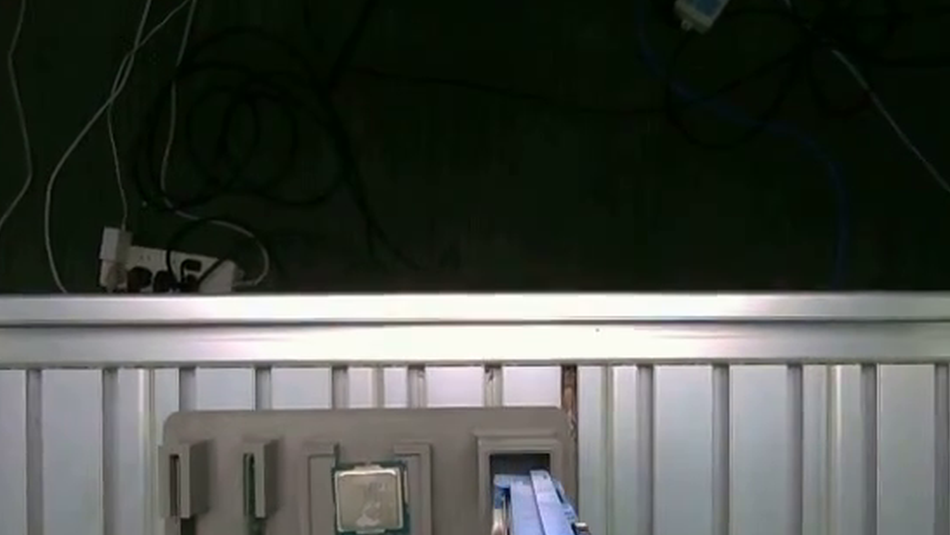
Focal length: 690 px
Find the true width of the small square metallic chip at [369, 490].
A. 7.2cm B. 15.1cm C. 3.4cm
C. 3.4cm
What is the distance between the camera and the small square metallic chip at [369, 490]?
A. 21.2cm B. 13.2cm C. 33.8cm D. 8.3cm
C. 33.8cm
